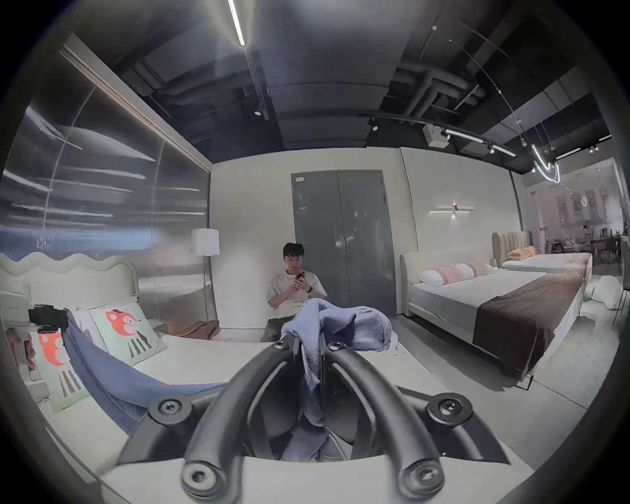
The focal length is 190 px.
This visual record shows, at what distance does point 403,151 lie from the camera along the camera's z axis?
2.719m

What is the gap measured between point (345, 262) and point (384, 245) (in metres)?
0.661

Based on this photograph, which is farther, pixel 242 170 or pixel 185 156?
pixel 242 170

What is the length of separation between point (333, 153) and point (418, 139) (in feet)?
5.721

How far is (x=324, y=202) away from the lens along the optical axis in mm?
2706

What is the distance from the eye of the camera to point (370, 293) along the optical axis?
2686 millimetres

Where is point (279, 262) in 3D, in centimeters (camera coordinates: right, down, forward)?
(-51.7, 14.4, 265.9)

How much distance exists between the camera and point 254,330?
8.320 feet

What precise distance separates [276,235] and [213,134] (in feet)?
7.954

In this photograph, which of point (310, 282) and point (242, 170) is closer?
point (310, 282)

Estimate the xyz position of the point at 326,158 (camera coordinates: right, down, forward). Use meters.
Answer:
(0.187, -1.499, 2.723)

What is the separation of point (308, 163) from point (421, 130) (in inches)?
95.23

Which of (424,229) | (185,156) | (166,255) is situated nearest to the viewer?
(166,255)

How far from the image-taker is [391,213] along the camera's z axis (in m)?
2.712

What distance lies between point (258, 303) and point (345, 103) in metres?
2.936

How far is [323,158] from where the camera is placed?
272.2 centimetres

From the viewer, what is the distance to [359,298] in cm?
268.2

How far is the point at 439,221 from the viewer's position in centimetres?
268.9

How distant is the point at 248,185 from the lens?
2.695 metres

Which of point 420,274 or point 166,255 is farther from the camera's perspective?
point 420,274

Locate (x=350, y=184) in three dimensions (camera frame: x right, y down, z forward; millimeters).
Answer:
(550, -1053, 2717)

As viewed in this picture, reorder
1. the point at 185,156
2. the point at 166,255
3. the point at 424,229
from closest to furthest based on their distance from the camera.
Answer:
1. the point at 166,255
2. the point at 185,156
3. the point at 424,229

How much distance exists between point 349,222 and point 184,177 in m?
2.465
